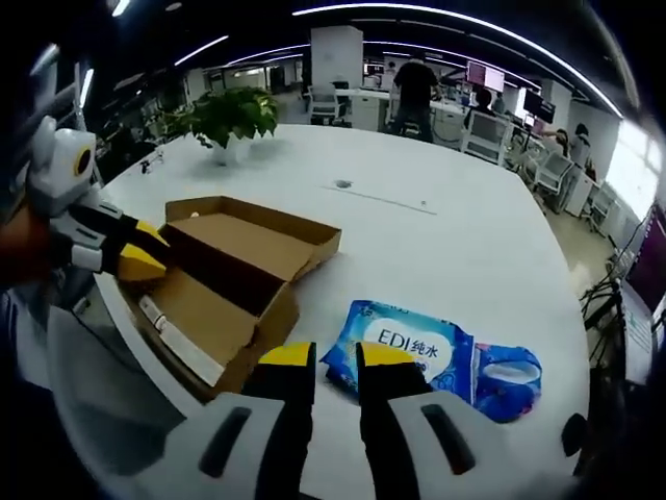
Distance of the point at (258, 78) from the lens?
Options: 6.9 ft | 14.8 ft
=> 14.8 ft
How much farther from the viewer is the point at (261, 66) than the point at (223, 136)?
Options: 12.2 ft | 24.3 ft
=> 12.2 ft
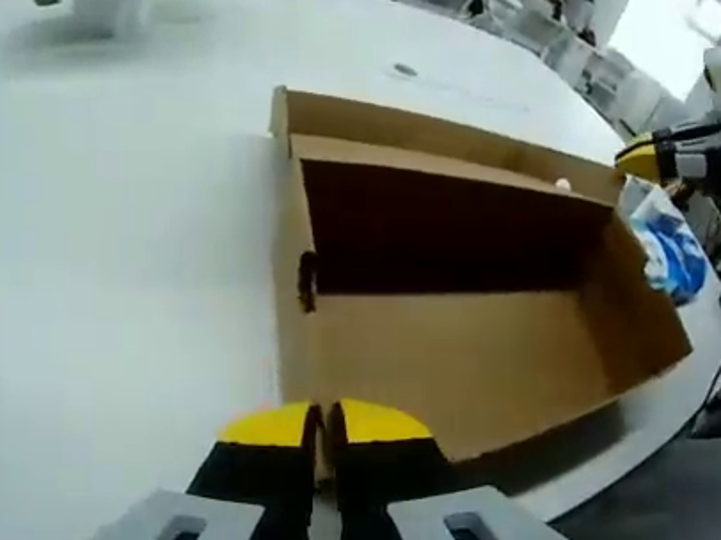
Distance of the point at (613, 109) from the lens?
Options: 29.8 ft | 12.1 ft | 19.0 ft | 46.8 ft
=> 12.1 ft
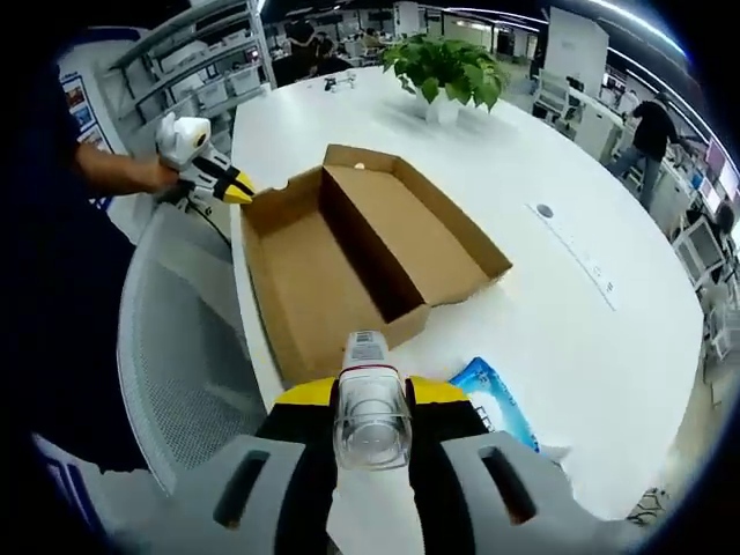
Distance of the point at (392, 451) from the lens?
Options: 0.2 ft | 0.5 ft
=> 0.2 ft
